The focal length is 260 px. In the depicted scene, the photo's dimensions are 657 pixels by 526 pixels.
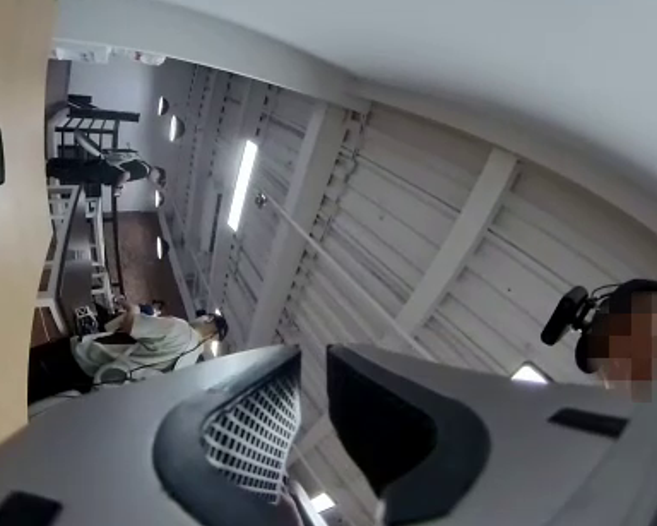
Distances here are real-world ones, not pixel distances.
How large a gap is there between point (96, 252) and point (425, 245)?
13.880ft

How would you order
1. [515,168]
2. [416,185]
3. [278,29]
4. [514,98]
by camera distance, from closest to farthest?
[514,98]
[278,29]
[515,168]
[416,185]

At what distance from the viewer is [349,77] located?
5.545 feet

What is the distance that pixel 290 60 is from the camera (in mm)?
1342

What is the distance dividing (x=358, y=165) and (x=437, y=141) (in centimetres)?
80.7

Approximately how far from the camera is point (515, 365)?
64.36 inches

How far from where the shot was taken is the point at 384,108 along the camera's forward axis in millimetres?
2013

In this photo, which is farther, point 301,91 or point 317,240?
point 317,240

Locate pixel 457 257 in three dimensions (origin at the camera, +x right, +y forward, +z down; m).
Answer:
(0.808, 1.549, -0.014)

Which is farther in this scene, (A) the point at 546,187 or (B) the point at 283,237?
(B) the point at 283,237

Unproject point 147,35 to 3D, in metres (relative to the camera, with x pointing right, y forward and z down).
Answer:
(-0.918, 0.807, -1.117)

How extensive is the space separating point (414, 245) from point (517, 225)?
2.647ft

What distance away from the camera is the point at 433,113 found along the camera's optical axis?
136.8 centimetres

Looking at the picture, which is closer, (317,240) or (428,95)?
(428,95)

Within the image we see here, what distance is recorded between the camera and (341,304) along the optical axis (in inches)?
112.69

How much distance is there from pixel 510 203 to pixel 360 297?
1622 millimetres

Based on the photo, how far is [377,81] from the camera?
1557 mm

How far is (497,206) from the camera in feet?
4.573

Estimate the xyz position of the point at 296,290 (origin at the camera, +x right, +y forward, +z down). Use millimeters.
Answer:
(-413, 3431, 370)

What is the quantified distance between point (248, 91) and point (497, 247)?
3.631 metres

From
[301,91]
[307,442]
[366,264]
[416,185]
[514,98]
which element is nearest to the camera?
[514,98]

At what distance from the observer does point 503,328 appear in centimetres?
167.6

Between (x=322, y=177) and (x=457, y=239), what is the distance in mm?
1549
